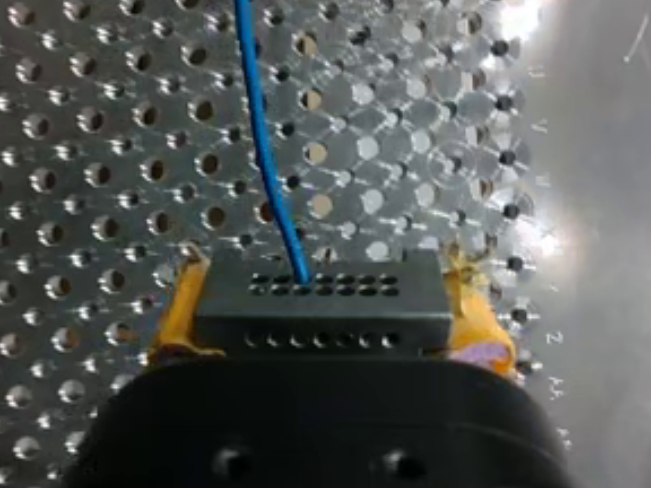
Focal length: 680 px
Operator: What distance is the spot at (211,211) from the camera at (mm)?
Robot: 253 mm
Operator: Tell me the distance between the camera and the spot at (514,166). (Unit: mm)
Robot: 254 mm
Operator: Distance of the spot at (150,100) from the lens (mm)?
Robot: 250 mm
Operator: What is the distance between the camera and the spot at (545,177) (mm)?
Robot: 254 mm
